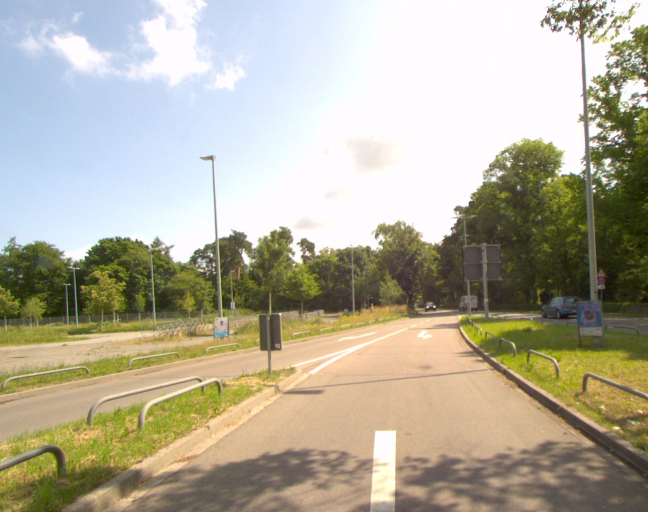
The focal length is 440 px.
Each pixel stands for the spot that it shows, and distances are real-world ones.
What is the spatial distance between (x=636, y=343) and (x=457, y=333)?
10.2m

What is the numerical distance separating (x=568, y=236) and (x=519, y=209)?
10037mm

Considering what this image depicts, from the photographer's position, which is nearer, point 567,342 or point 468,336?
point 567,342

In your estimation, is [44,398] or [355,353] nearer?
[44,398]

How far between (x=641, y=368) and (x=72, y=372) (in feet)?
48.2

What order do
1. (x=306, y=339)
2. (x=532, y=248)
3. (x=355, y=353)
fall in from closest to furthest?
(x=355, y=353) → (x=306, y=339) → (x=532, y=248)

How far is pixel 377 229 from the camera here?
77946 mm

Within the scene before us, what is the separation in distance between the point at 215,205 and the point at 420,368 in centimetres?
1386

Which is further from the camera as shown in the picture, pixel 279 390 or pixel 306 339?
pixel 306 339

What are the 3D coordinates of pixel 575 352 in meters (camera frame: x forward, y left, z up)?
(9.80, -6.33, -2.38)

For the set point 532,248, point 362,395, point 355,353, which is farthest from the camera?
point 532,248

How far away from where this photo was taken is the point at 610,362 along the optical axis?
816 centimetres

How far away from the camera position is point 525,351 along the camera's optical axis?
11.0 m

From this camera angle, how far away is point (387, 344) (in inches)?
661

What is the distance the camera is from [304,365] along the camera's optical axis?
39.8 feet

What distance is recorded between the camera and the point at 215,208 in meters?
21.3

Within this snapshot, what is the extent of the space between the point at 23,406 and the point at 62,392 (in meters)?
0.96

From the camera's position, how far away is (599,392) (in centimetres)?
503

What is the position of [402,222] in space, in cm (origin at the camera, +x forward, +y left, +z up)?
(7778, -1489, 587)

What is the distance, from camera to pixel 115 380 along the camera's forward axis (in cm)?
1168

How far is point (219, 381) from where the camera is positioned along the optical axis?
1033cm

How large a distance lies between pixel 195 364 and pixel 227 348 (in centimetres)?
241

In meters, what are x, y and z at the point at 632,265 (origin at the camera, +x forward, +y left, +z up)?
(32.41, -25.63, -0.62)
